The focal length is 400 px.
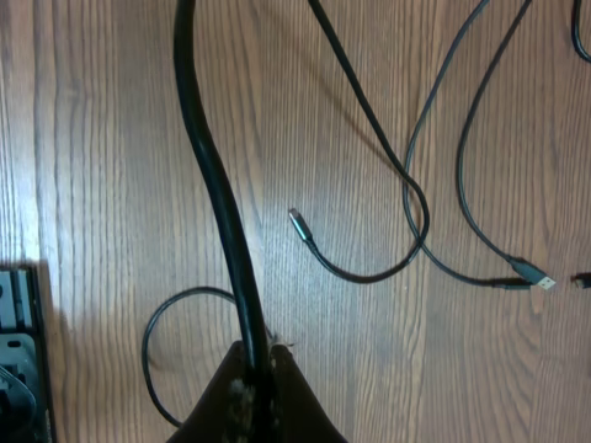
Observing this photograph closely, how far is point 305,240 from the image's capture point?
1.227ft

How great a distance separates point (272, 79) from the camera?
1.147 ft

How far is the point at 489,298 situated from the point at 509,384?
0.101m

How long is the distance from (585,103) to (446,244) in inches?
7.30

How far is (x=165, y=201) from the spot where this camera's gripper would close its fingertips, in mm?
284

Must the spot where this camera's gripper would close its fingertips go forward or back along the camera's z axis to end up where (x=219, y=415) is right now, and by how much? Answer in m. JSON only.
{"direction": "back", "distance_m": 0.034}

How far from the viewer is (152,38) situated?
0.329 metres

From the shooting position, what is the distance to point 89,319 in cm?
35.8

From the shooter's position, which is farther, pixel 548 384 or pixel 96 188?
pixel 548 384

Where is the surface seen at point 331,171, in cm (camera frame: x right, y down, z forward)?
(3.2, -4.6, 37.1)

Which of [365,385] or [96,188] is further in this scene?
[365,385]

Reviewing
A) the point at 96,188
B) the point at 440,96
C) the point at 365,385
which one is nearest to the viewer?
the point at 96,188

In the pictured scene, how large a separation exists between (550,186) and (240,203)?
0.990 feet

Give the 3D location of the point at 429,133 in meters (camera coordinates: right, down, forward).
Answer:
(0.122, -0.081, 0.379)

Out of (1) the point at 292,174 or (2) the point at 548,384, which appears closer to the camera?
(1) the point at 292,174

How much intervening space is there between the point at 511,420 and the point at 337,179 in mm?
326

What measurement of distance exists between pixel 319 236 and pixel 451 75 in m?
0.189

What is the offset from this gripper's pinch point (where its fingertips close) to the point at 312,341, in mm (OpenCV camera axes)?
(24, 84, 300)

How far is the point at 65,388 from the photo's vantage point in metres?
0.365

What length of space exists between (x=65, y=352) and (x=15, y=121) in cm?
21.4

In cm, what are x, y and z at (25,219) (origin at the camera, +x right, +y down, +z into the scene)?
(-24.0, -0.2, 33.5)

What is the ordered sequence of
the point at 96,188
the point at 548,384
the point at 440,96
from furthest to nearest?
the point at 548,384 → the point at 440,96 → the point at 96,188

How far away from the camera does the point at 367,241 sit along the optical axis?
0.387 meters

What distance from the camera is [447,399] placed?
428mm

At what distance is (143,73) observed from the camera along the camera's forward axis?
332 mm

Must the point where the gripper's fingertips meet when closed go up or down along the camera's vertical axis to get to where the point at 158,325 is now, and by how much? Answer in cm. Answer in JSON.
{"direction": "down", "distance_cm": 6.5}

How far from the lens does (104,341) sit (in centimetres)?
36.3
